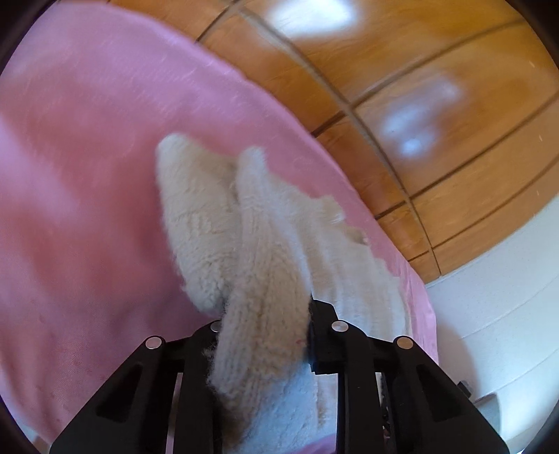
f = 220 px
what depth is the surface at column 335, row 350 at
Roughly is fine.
It's about 74 mm away.
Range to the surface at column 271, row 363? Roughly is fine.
The depth is 71 mm.
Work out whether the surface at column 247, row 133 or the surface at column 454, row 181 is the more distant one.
That would be the surface at column 454, row 181.
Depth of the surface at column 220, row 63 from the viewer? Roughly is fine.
The camera is 341 mm from the surface at column 220, row 63.
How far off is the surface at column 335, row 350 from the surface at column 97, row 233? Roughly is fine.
The distance is about 136 mm.
